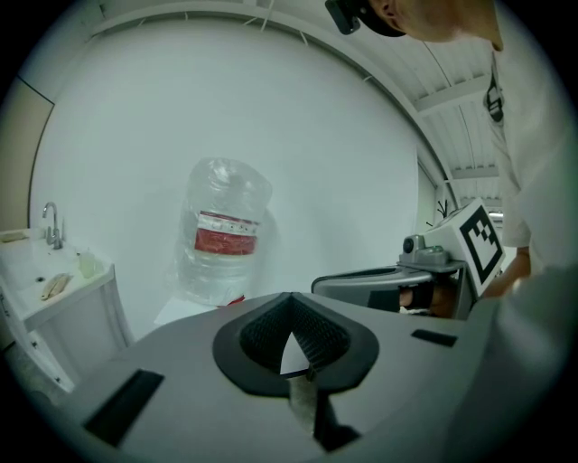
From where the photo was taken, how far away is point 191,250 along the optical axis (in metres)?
0.29

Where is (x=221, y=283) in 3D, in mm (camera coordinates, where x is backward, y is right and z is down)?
(-320, -177, 138)

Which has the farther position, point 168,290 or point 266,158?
point 266,158

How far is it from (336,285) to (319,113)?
2.970 ft

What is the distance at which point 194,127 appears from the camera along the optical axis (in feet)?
1.44

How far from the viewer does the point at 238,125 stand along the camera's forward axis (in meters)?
0.51

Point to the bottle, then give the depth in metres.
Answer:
(222, 234), 0.311 metres

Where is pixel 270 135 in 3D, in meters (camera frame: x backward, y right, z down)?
(-0.563, -0.091, -0.449)

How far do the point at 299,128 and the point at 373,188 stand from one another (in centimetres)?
60.8

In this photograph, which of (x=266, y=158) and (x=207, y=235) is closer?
(x=207, y=235)

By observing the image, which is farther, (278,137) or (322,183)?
(322,183)

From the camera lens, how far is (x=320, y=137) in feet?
2.14

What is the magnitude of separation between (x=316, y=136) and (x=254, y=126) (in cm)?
32.9

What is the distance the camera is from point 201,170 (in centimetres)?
30.0

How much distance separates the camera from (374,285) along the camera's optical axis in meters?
0.09

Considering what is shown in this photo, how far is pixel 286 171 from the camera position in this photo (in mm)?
606

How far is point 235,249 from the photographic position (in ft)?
1.10

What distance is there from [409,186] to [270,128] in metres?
1.31
